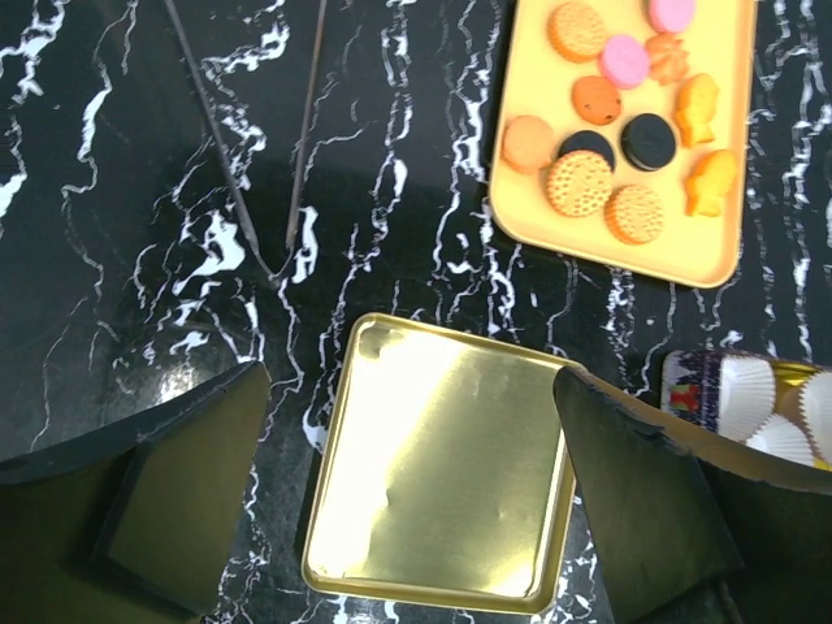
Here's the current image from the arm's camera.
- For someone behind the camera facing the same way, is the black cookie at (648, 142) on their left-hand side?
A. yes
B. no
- B. no
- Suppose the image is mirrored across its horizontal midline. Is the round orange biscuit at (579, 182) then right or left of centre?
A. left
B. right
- B. right
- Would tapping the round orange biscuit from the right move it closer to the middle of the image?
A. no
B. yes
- B. yes
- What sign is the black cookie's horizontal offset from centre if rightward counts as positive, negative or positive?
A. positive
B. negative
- A. positive
